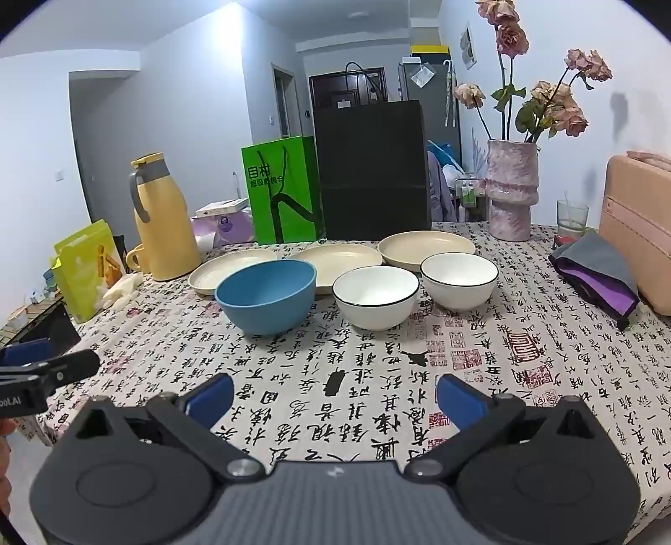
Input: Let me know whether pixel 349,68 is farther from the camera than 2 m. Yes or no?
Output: yes
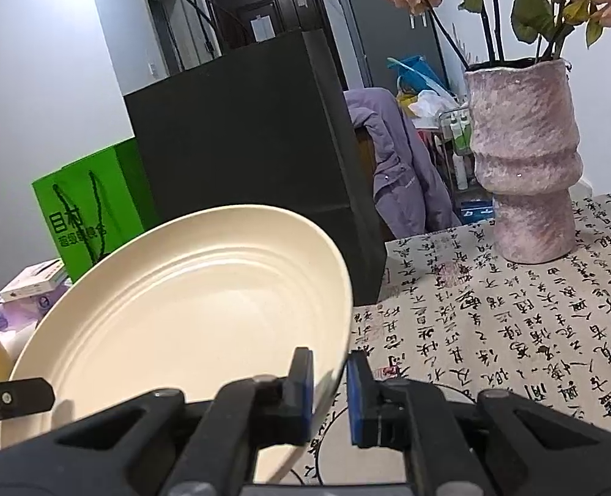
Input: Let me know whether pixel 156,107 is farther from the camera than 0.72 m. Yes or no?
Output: no
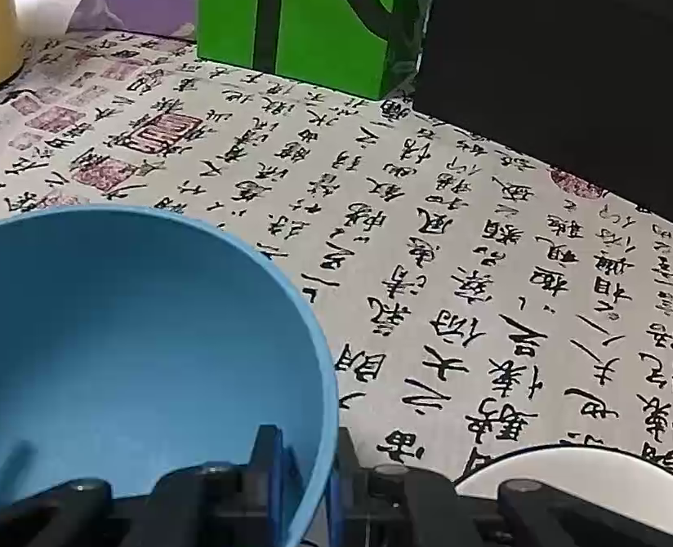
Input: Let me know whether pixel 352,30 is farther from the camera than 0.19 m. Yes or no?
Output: yes
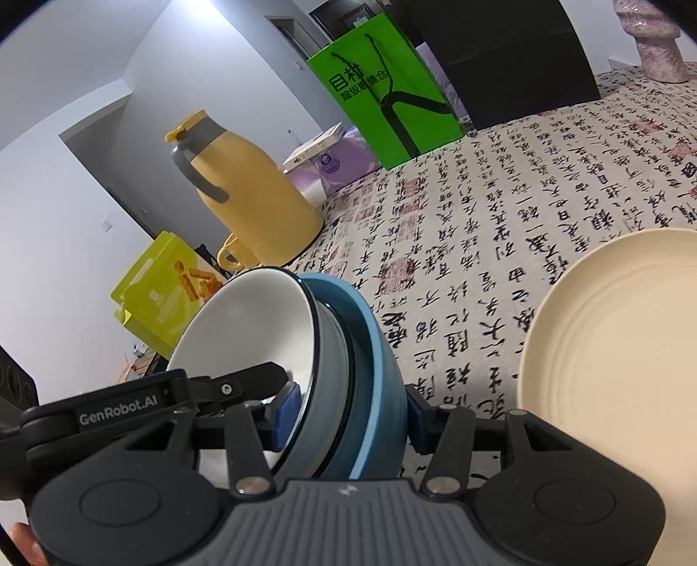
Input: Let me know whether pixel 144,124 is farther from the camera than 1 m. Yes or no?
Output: yes
